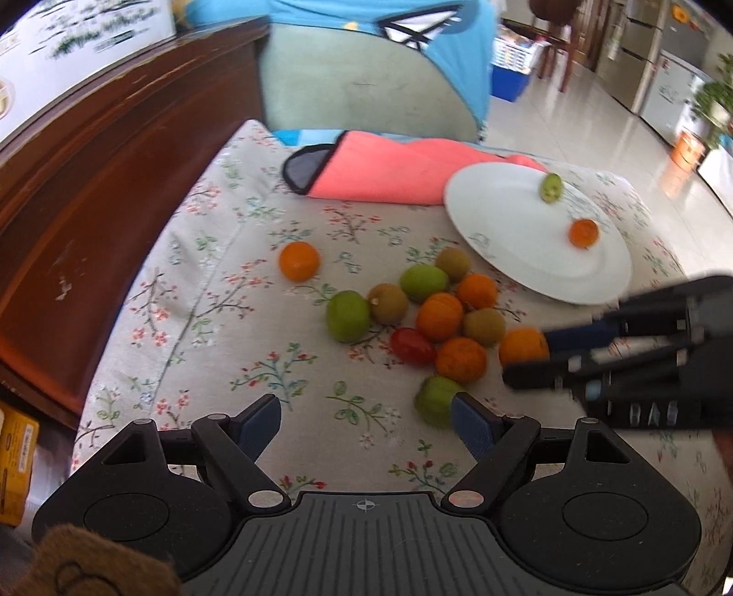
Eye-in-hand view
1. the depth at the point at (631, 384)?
10.2 cm.
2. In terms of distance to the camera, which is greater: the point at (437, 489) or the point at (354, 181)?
The point at (354, 181).
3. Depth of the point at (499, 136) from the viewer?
115.2 cm.
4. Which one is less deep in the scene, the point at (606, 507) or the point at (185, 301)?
The point at (606, 507).
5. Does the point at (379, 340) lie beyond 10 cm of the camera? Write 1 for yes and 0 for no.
1
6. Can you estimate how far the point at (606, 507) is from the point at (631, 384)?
7.9 cm.
